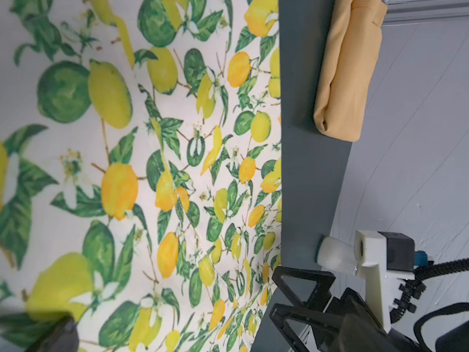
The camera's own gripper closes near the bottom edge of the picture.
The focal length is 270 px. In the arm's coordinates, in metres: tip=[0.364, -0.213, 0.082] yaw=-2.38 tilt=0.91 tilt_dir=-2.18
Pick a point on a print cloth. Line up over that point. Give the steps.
Print cloth: at (119, 137)
Spot straight below the gripper: (128, 285)
Offset right in the picture ≈ 0.006 m, after correcting for the viewing angle (in raw pixels, the point is left of the landing spot)
Offset up in the picture ≈ 0.060 m
Picture right, in the arm's axes = (cos(yaw), sin(yaw)) = (cos(-2.38), sin(-2.38)) = (-0.724, -0.690)
Picture up, in the arm's axes = (-sin(yaw), cos(yaw)) = (0.690, -0.724)
Move = offset right × picture right + offset up × picture up = 0.006 × (-0.724, -0.690) + 0.060 × (0.690, -0.724) = (0.037, -0.048) m
Goal = tip + move = (0.364, -0.213) + (0.037, -0.048) = (0.401, -0.261) m
Length of the move = √(0.037² + (-0.048)²) = 0.061 m
Lined up to begin with (within 0.02 m)? 0.061 ≥ 0.02, so no
